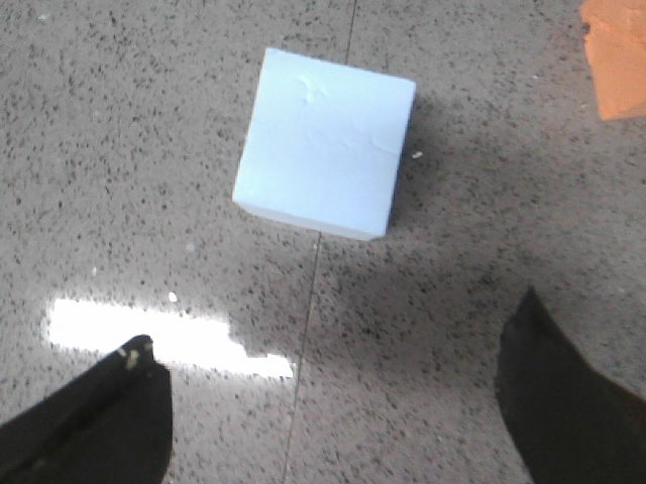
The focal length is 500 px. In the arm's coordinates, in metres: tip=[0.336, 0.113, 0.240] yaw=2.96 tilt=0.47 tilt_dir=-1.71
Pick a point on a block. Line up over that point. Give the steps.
Block: pixel (319, 163)
Where the gripper would land: (336, 325)
Gap right in the picture ≈ -0.005 m
Gap up in the picture ≈ 0.064 m
Picture right, in the arm's axes = (cos(yaw), sin(yaw)) = (cos(2.96), sin(2.96)) = (-0.984, 0.181)
Picture up, in the arm's axes = (-sin(yaw), cos(yaw)) = (-0.181, -0.984)
Move = gap right * picture right + gap up * picture up = -0.005 * (-0.984, 0.181) + 0.064 * (-0.181, -0.984) = (-0.007, -0.064) m
Target = tip + move = (0.336, 0.113) + (-0.007, -0.064) = (0.329, 0.049) m
Distance to move = sqrt((-0.007)^2 + (-0.064)^2) = 0.064 m
Lined up before the move (within 0.02 m)? 0.064 >= 0.02, so no
